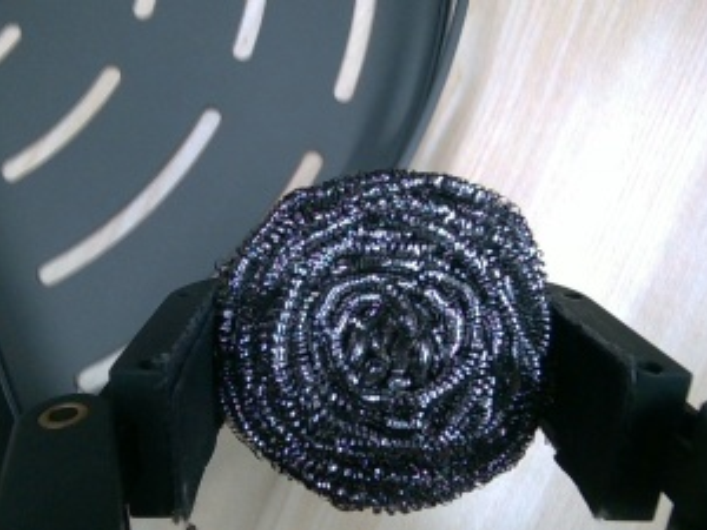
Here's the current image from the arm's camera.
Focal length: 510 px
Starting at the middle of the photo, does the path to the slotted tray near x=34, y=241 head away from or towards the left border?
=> Towards.
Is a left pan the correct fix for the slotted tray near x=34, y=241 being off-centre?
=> Yes.
